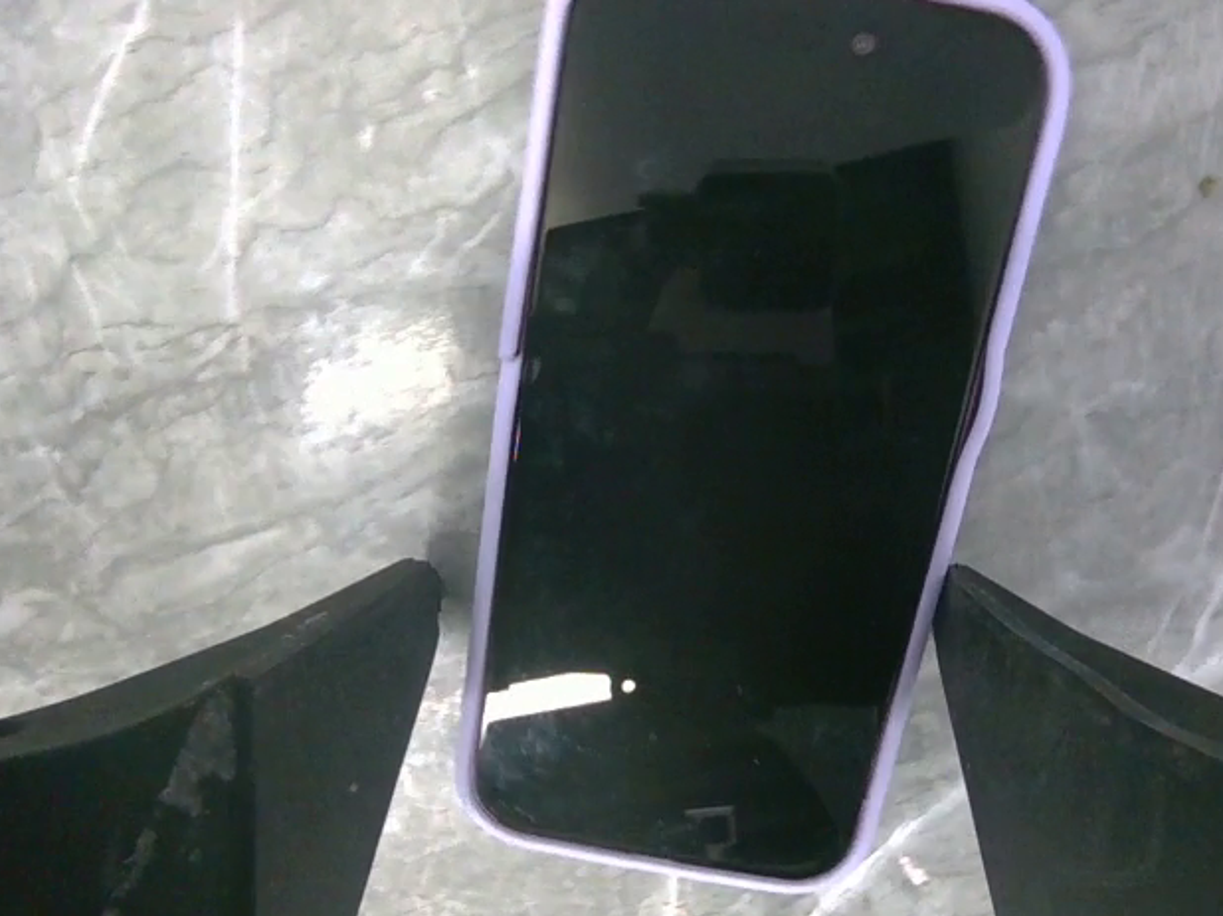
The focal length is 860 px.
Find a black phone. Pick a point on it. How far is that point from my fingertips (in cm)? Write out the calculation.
Where the fingertips would meet: at (679, 578), depth: about 14.9 cm
Black phone: at (792, 149), depth: about 12.7 cm
Ahead = object depth - fingertip depth = 12.7 - 14.9 = -2.2 cm
Right of the fingertips: about 1.8 cm
Down from the fingertips: about -6.6 cm
Straight-line distance = sqrt(ahead^2 + right^2 + down^2) = sqrt((-2.2)^2 + 1.8^2 + (-6.6)^2) = 7.2 cm
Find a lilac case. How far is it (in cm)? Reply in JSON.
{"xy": [1049, 40], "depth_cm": 12.4}
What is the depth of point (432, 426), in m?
0.146
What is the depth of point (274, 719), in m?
0.095
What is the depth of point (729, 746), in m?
0.152
